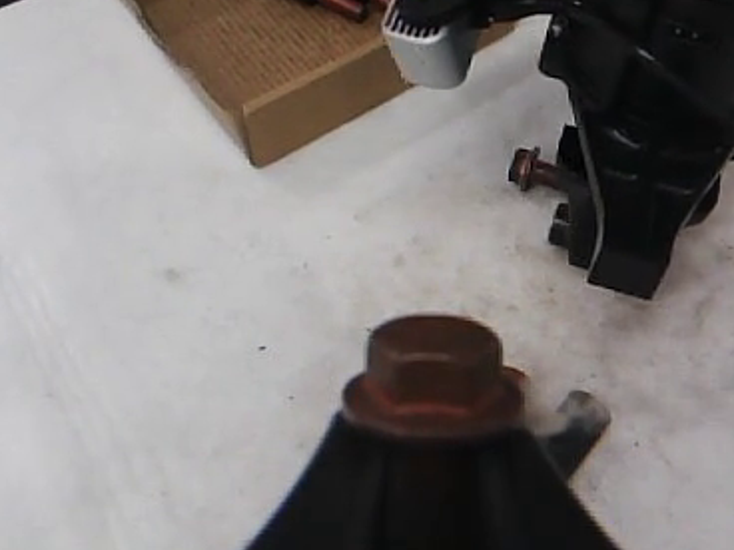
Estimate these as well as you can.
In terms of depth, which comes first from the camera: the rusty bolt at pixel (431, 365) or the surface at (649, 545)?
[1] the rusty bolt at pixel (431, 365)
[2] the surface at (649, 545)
[1] the rusty bolt at pixel (431, 365)
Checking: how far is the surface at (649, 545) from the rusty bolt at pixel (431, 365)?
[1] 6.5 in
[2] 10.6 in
[2] 10.6 in
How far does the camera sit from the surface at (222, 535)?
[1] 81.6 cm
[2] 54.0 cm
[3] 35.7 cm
[3] 35.7 cm
